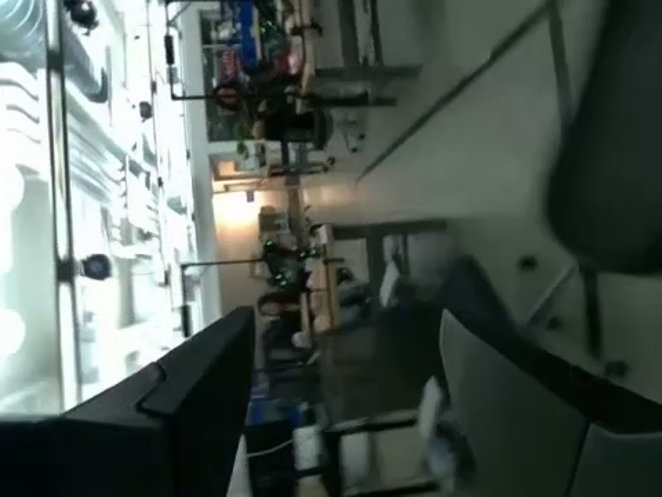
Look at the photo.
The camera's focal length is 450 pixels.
Prompt: Straight-line distance, the point at (255, 84) to the point at (451, 152)?
1: 0.89 m
2: 1.77 m
Response: 2

Prompt: What's the distance to the point at (33, 297) from the camera position?
1: 1.37 m
2: 7.15 m
3: 4.12 m
4: 2.38 m
Response: 4

Prompt: Which is at a greater distance from the camera, the point at (32, 149) or the point at (535, 112)?
1: the point at (535, 112)
2: the point at (32, 149)
Response: 2

Prompt: closest to cam between the point at (255, 84) and the point at (315, 196)?
1: the point at (315, 196)
2: the point at (255, 84)
Response: 2

Prompt: please estimate depth for the point at (451, 152)
1: 2.93 m
2: 1.58 m
3: 0.85 m
Response: 1

Prompt: Distance from the point at (315, 196) to the point at (502, 287)?
1: 10.82 m
2: 5.95 m
3: 3.27 m
4: 19.69 m
Response: 3

Prompt: What distance separates the point at (502, 287) from the camera?
1: 2.47 m
2: 0.34 m
3: 0.66 m
4: 1.28 m
Response: 1

